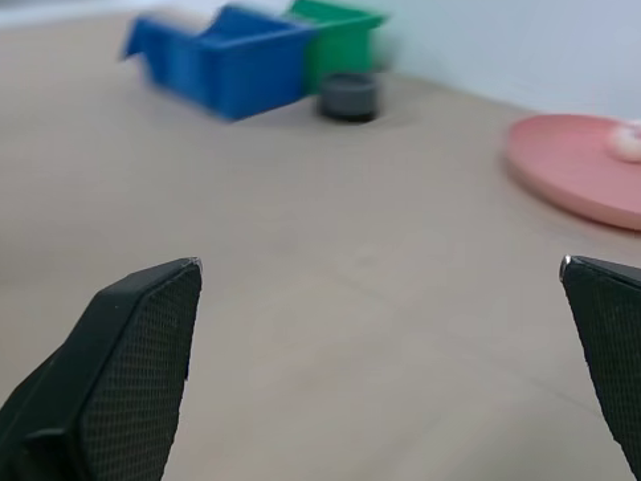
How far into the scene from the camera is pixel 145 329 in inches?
2.93

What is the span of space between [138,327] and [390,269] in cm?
29.1

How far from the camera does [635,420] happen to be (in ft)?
0.259

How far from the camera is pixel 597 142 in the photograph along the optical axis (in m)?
0.540

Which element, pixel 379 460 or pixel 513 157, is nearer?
pixel 379 460

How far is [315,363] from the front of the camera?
0.282 metres

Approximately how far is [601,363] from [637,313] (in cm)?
1.5

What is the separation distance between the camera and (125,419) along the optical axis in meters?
0.067

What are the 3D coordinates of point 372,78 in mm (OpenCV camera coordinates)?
(60, -186, 589)

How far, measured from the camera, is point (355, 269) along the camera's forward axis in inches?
13.83

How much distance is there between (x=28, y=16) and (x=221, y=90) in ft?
1.832

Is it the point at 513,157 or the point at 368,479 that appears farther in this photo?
the point at 513,157

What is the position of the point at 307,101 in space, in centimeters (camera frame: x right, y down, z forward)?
(-1.6, -16.6, 61.4)

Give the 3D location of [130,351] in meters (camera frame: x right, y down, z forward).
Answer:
(-0.025, 0.015, 0.069)

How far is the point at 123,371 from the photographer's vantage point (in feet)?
0.220

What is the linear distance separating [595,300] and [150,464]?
0.252 feet

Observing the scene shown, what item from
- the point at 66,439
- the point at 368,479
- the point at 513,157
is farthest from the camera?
the point at 513,157

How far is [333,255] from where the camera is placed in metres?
0.362

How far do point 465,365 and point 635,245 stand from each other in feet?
0.666

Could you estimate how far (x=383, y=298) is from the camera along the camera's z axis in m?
0.330

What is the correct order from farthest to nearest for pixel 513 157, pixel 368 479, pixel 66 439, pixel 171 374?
pixel 513 157
pixel 368 479
pixel 171 374
pixel 66 439

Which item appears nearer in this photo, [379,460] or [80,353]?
[80,353]

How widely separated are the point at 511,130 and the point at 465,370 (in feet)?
1.054
